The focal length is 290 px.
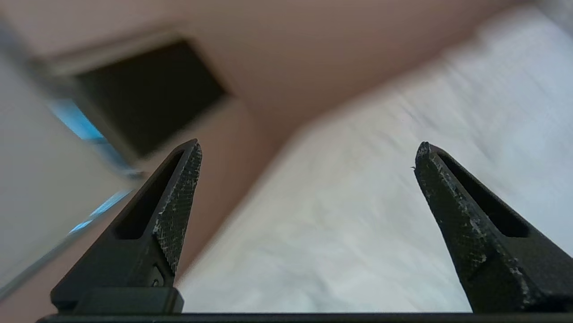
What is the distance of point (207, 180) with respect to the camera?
2.307 m
